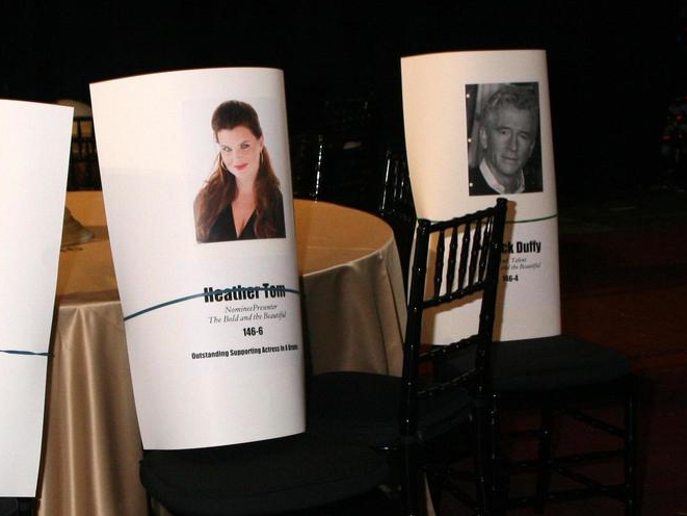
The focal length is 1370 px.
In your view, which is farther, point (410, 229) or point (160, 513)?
point (410, 229)

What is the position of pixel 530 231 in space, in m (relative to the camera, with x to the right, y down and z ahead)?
(0.42, -0.06, 3.09)

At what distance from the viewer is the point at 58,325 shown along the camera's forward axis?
2.50 metres

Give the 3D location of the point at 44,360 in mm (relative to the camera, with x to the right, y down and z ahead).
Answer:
(-482, 165, 2174)

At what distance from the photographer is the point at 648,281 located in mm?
6367

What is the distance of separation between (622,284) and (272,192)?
170 inches

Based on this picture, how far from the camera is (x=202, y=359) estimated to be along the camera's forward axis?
219 centimetres

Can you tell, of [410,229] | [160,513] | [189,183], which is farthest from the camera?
[410,229]

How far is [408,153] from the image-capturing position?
3.07 m

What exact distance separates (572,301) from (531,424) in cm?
180

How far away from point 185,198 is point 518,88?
1.08 metres

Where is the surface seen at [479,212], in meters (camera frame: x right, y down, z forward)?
(0.27, -0.09, 2.72)

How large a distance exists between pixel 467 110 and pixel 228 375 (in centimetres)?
102

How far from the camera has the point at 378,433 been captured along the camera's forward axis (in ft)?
8.72

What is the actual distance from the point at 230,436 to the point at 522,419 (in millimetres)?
2259

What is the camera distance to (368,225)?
341 cm

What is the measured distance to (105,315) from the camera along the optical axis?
8.27 feet

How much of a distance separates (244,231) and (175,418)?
0.33 m

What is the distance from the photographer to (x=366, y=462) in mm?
2413

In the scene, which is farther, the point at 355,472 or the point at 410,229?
the point at 410,229

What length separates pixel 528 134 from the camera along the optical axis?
9.88 ft

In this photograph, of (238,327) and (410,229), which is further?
(410,229)

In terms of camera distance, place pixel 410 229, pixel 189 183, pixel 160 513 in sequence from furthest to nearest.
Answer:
pixel 410 229 > pixel 160 513 > pixel 189 183
